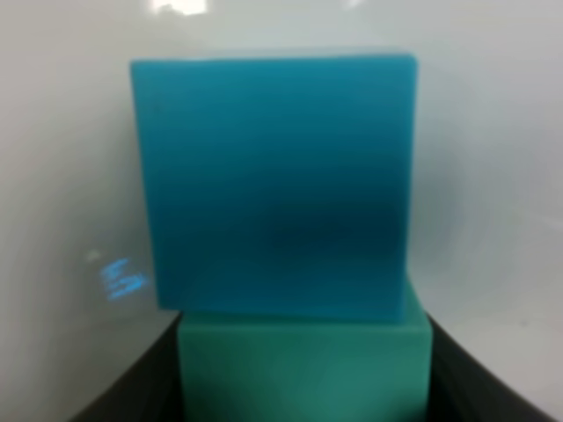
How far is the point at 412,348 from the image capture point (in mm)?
96

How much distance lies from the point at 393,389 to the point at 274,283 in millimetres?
29

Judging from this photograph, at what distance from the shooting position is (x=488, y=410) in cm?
8.4

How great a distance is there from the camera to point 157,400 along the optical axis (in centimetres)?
9.9

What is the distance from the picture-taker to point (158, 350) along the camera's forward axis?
101 mm

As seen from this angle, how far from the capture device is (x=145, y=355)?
9.8cm

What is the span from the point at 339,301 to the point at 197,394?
3.2 centimetres

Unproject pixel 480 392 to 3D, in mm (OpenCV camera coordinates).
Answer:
(32, 30, 88)

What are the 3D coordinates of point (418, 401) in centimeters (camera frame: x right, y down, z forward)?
(2.5, 3.5, 10.1)

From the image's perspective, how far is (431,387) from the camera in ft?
0.352

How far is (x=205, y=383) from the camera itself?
10.1cm

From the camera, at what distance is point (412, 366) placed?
9.7cm

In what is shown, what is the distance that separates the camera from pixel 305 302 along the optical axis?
0.097 meters

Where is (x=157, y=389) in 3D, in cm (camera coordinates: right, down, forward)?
(-2.3, 3.2, 9.9)
